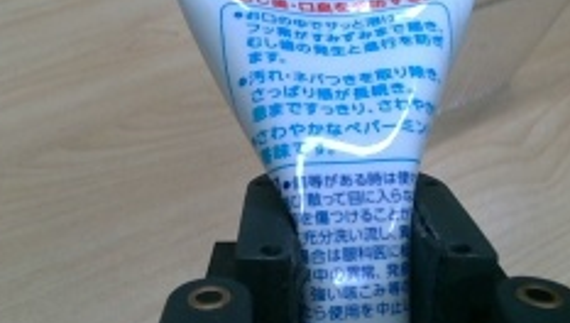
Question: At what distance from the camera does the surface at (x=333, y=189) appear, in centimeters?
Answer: Its depth is about 8.8 centimeters.

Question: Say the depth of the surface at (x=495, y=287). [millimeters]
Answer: 74 millimeters or so.

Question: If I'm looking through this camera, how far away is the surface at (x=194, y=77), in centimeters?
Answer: Around 30.8 centimeters.

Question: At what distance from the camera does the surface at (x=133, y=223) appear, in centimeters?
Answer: Maybe 25.5 centimeters.

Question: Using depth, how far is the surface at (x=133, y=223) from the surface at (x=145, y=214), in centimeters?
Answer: About 0.7 centimeters.

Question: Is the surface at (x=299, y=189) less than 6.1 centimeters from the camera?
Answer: no

